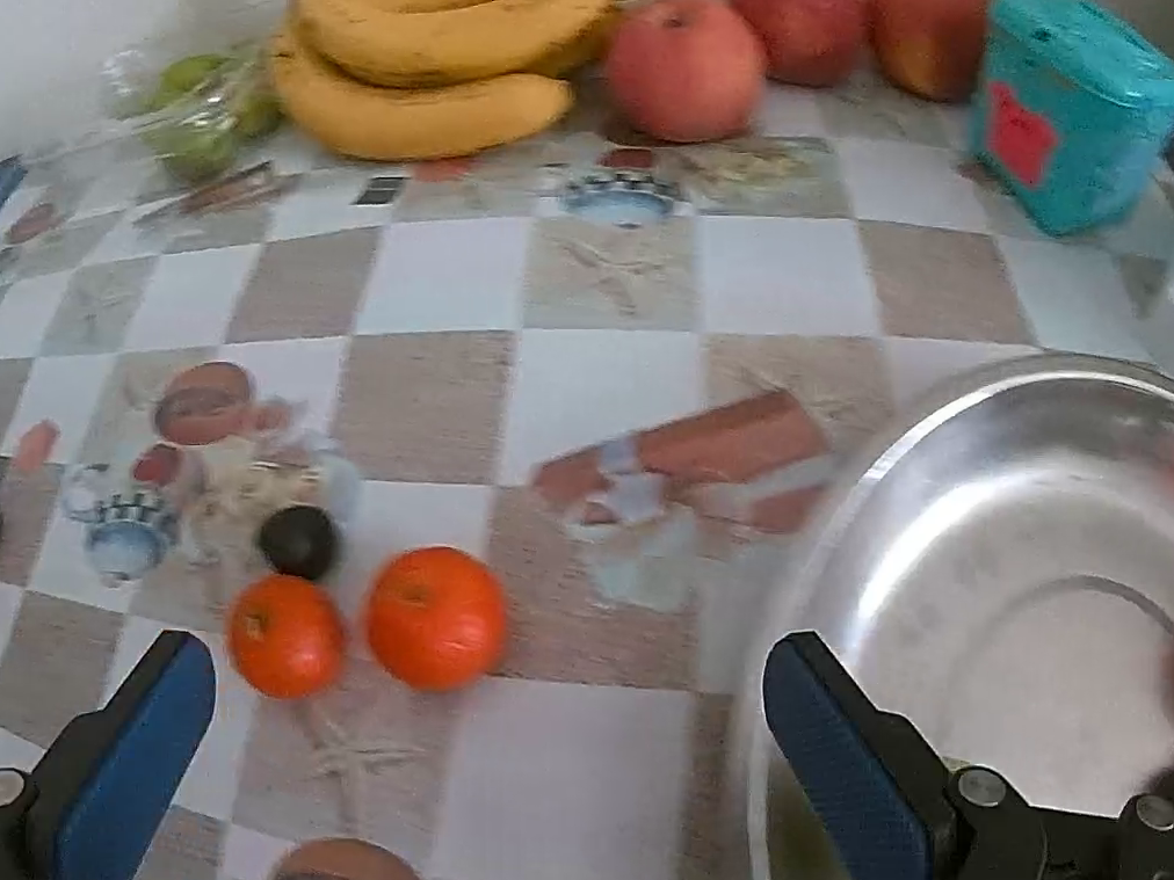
width of the orange seen at x=439, y=605 - 3.7cm
distance camera to the teal plastic box - 19.8cm
